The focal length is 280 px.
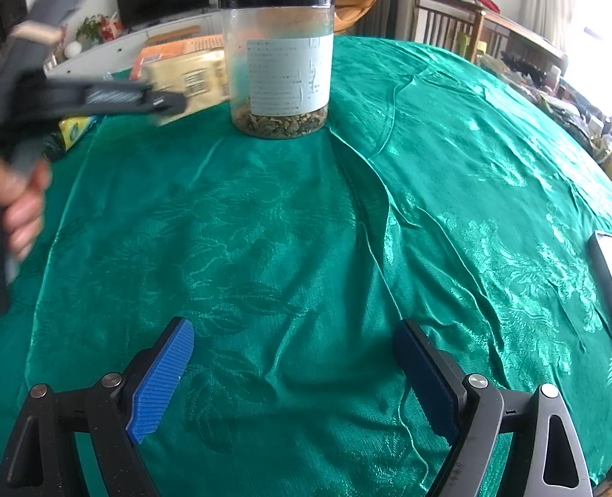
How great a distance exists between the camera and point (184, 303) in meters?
0.12

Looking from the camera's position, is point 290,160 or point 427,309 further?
point 290,160

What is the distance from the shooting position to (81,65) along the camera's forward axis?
1633 millimetres

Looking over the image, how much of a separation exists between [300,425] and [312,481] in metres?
0.02

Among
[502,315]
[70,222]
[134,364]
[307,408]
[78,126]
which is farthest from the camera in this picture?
[78,126]

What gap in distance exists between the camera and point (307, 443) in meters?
0.09

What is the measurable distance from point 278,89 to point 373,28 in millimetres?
2606

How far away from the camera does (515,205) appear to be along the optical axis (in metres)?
0.17

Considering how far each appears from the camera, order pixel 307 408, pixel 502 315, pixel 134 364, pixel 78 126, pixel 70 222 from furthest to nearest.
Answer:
pixel 78 126, pixel 70 222, pixel 502 315, pixel 307 408, pixel 134 364

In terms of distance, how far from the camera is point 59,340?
10.3cm

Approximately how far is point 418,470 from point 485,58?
3.222 ft

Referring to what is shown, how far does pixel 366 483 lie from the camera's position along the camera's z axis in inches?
3.11

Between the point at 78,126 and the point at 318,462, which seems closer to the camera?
the point at 318,462

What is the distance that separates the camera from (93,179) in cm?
18.0

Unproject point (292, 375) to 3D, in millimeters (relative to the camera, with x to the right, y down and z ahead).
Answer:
(-5, 51, 106)

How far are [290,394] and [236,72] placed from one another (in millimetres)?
202

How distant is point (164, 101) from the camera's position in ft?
0.60

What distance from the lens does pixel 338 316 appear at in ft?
0.40

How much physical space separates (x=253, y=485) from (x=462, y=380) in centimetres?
8.3

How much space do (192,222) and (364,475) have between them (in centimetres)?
15.2

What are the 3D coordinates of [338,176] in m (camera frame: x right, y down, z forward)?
(0.022, -0.046, 0.180)

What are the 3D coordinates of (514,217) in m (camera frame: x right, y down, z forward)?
(0.153, -0.021, 0.166)

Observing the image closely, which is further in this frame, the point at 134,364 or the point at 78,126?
the point at 78,126
